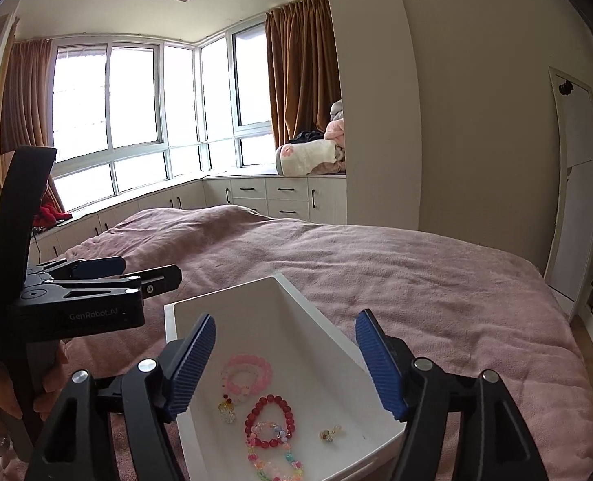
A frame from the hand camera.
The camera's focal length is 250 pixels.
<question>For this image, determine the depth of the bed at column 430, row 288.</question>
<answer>Roughly 0.427 m.</answer>
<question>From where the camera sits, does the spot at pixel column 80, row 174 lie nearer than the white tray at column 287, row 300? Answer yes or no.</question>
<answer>No</answer>
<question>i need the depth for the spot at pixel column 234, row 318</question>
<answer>Its depth is about 0.363 m.</answer>
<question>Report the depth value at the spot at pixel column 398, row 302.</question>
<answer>Its depth is about 0.406 m.</answer>
